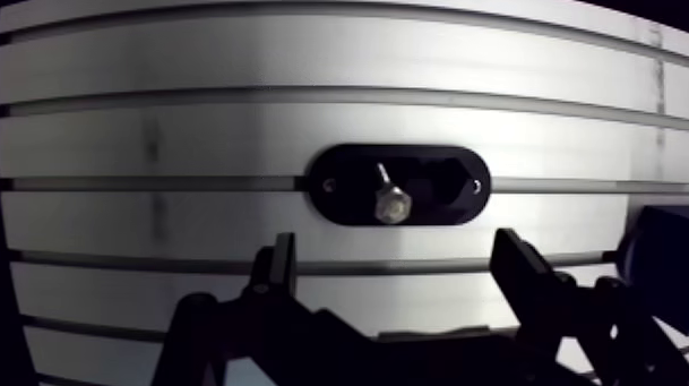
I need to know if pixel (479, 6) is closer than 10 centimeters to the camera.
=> No.
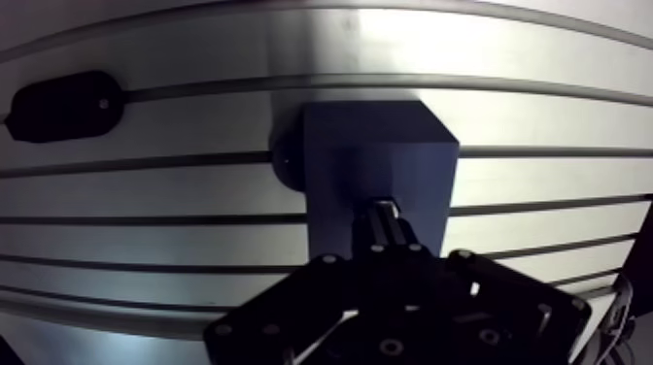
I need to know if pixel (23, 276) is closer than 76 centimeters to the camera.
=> Yes.
